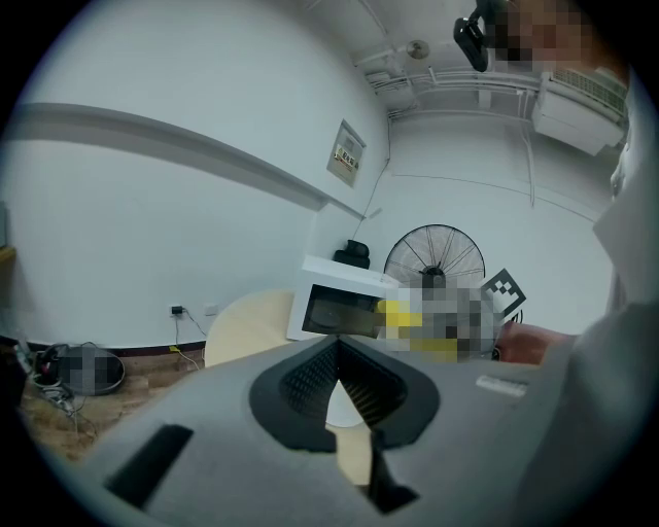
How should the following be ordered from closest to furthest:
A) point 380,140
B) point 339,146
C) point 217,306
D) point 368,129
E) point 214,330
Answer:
point 214,330, point 217,306, point 339,146, point 368,129, point 380,140

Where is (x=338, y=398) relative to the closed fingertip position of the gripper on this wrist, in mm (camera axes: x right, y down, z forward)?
(5, 264, 177)

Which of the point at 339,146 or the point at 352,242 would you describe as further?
the point at 352,242

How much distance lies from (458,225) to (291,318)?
1769 millimetres

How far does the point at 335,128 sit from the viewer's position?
1.124 m

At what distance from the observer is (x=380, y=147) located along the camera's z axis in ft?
5.533

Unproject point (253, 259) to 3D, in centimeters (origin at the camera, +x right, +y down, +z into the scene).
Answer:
(-62.2, -0.9, 114.6)

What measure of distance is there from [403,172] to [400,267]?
1.351 m

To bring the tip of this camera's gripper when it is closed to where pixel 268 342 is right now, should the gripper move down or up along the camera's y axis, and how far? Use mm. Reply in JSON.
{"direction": "down", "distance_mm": 202}

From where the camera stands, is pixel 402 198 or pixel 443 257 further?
pixel 402 198

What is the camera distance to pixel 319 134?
1046 millimetres

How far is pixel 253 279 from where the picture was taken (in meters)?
1.190

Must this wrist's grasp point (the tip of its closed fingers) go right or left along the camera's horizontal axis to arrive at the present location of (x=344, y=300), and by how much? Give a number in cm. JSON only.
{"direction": "right", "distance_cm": 2.8}

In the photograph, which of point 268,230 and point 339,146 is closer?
point 268,230

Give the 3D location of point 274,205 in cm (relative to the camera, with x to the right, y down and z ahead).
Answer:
(-46.0, -44.1, 114.4)

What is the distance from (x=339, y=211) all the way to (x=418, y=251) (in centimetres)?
88.1

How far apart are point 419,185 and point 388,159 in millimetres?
597

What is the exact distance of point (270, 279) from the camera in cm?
131.2

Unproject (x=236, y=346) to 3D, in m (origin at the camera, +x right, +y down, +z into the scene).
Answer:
(-0.275, 0.245, 0.369)

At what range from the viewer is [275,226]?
47.61 inches

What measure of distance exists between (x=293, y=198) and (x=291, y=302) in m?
0.903

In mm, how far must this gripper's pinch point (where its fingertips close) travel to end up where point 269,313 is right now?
579

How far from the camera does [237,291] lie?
43.41 inches

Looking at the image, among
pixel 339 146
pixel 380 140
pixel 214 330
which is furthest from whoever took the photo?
pixel 380 140

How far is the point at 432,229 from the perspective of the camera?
1.039 m

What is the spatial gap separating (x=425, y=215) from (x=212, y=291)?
212.6cm

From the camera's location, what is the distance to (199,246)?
0.819 metres
